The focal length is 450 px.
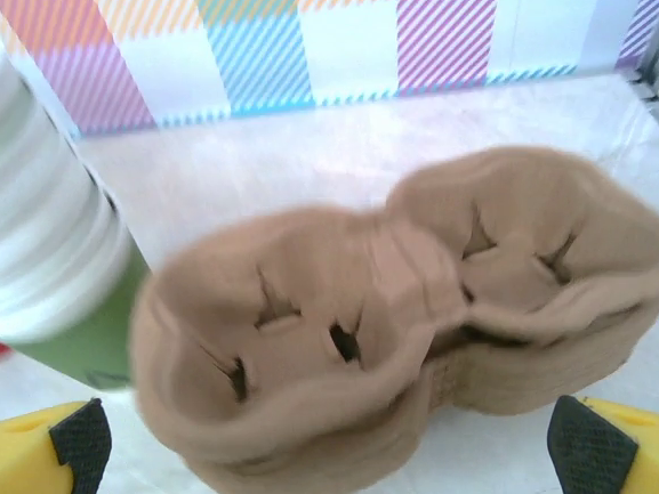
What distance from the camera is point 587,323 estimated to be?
158 mm

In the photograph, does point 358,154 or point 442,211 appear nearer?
point 442,211

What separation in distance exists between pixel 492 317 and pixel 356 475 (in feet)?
0.256

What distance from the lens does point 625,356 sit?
0.593ft

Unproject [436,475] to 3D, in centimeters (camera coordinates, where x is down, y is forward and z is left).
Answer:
(11.5, 22.4, -5.4)

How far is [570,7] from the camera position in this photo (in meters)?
0.407

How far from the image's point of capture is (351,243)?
0.648ft

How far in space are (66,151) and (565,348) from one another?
20.9 centimetres

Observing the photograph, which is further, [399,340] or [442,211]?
[442,211]

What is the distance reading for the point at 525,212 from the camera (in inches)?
8.27

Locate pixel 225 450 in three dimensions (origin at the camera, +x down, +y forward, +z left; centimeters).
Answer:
(6.4, 13.8, 3.3)

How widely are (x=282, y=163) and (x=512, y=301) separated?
9.70 inches

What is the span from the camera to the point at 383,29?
0.416 m

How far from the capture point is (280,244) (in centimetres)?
19.8

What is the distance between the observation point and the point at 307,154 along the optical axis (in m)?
0.399

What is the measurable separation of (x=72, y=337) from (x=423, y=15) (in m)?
0.383

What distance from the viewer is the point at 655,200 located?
0.317m

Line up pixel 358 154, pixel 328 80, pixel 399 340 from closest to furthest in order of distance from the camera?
pixel 399 340
pixel 358 154
pixel 328 80

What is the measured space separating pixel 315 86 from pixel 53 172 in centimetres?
33.3

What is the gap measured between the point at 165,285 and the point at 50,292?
1.85 inches

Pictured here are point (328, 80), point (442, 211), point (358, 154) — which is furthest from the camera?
point (328, 80)

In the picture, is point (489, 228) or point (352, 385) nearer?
point (352, 385)

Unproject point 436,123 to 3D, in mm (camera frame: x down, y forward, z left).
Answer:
(-110, 402, -95)
